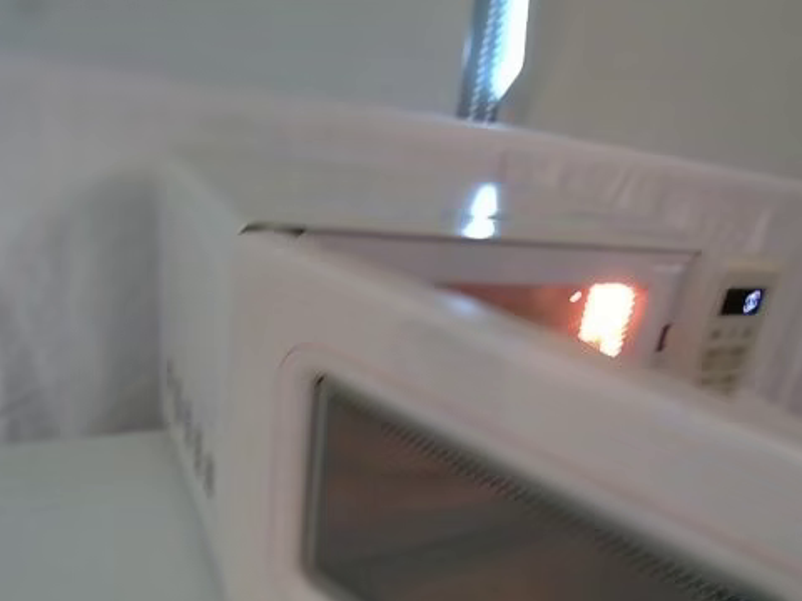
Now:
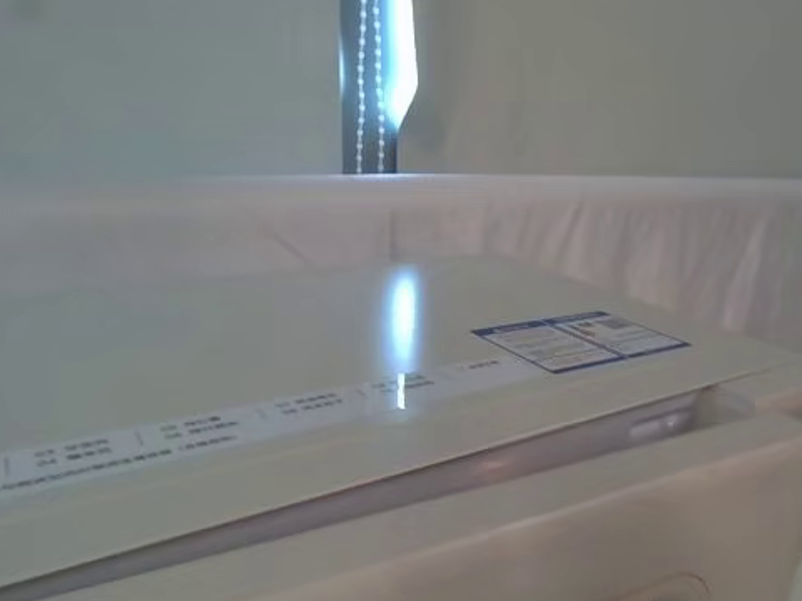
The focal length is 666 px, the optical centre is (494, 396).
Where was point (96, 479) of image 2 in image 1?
[414, 219]
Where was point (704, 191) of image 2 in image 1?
[725, 177]
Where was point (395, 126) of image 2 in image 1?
[498, 96]
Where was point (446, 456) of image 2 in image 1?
[562, 242]
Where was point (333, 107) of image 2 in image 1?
[453, 75]
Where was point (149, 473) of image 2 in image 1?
[435, 221]
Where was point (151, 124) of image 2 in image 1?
[333, 69]
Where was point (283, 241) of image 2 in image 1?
[431, 159]
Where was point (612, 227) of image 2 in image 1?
[652, 192]
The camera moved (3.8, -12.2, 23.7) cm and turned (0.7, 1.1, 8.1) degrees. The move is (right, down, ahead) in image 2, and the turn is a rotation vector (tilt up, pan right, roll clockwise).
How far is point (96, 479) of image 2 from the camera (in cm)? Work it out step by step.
Match in image 1: (414, 219)
Lens distortion: small
Corrected for the turn = (414, 219) rotated by (-0.7, -1.1, -8.1) degrees = (378, 241)
Parallax in x = 378 - 96 = 282 px
Pixels from centre = 378 - 494 = -116 px
Depth = (focal length * move right - pixels from centre * move ahead) / parallax = (666 * 3.8 - (-116) * 23.7) / 282 = (2530.8 - (-2749.2)) / 282 = 5280 / 282 = 18.7 cm
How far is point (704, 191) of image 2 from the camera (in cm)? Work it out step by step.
Match in image 1: (725, 177)
Lens distortion: small
Corrected for the turn = (725, 177) rotated by (-0.7, -1.1, -8.1) degrees = (678, 158)
Parallax in y = 158 - 191 = -33 px
Pixels from centre = 158 - 396 = -238 px
Depth = (focal length * move down - pixels from centre * move ahead) / parallax = (666 * (-12.2) - (-238) * 23.7) / (-33) = (-8125.2 - (-5640.6)) / (-33) = -2484.6 / (-33) = 75.3 cm
